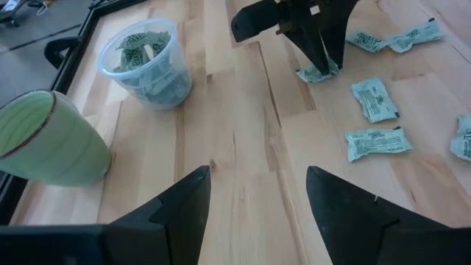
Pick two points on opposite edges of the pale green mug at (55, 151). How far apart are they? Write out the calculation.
Real size ~ 10.0 cm
Edges: (55, 91), (55, 185)
Size in pixels = 185 - 91 = 94 px
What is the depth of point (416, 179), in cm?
20.6
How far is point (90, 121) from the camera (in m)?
0.369
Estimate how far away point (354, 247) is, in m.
0.071
